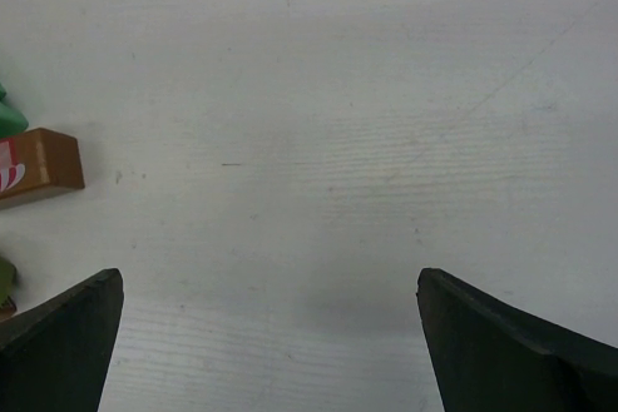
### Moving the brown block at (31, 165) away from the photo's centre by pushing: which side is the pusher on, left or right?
right

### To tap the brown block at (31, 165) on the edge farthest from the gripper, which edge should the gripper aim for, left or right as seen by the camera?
left

